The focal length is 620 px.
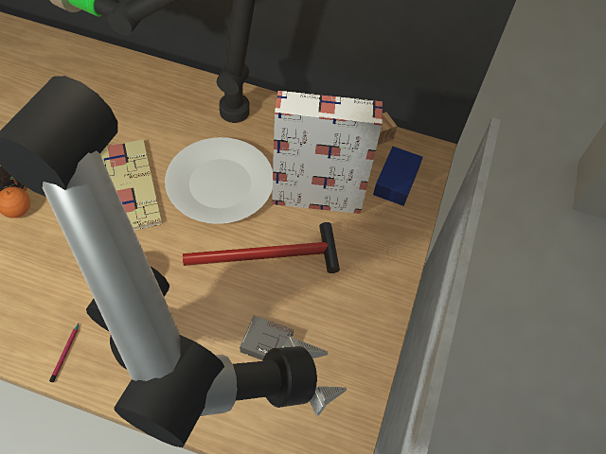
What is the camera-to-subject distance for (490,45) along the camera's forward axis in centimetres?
136.7

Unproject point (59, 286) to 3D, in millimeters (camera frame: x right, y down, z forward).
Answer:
(-484, 117, 1239)

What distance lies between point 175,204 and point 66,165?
67.6cm

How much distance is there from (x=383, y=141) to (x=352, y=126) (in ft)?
1.174

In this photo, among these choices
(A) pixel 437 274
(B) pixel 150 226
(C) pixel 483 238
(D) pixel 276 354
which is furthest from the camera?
(C) pixel 483 238

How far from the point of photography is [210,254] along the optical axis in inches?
49.95

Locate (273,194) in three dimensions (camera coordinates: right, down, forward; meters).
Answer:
(-0.064, -0.070, 1.342)

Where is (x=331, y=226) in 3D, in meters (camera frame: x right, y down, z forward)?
(0.062, -0.001, 1.336)

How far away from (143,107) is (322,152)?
21.11 inches

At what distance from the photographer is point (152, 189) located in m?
1.364

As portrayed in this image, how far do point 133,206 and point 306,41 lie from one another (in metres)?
0.586

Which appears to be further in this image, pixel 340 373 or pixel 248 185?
pixel 248 185

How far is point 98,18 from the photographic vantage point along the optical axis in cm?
169.9

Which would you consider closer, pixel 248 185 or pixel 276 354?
pixel 276 354

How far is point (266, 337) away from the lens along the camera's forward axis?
3.860 feet

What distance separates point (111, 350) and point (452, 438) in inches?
41.38

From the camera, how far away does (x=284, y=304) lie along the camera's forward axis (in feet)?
4.090

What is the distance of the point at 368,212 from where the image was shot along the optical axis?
138.0cm

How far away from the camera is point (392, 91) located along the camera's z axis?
1564mm

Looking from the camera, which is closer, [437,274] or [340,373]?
[340,373]

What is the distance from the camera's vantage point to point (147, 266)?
2.369 feet

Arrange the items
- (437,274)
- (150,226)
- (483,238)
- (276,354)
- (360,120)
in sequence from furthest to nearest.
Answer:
(483,238) > (437,274) > (150,226) > (360,120) > (276,354)

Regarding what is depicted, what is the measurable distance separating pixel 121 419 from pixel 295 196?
0.561 m
